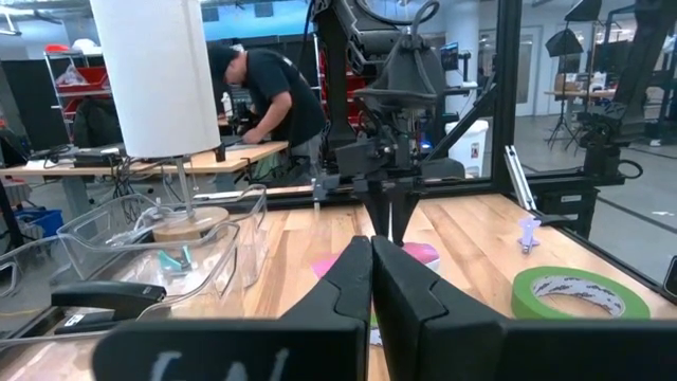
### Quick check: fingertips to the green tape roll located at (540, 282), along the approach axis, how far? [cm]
Approx. 24.5 cm.

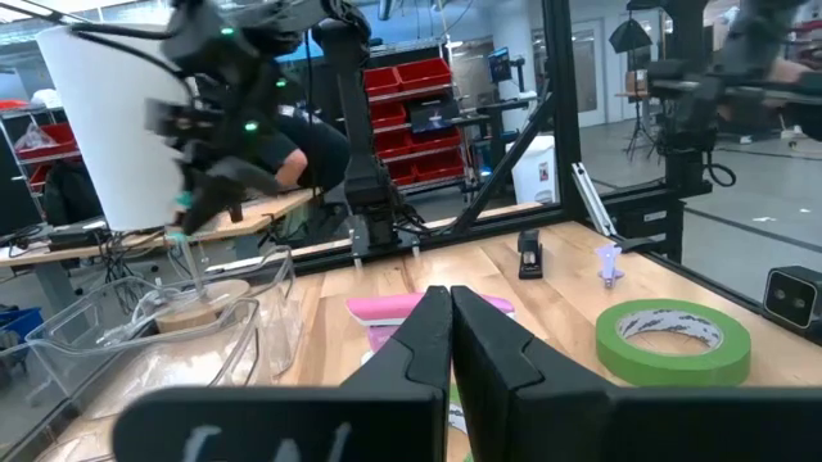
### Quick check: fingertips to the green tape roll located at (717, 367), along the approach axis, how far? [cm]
Approx. 17.3 cm.

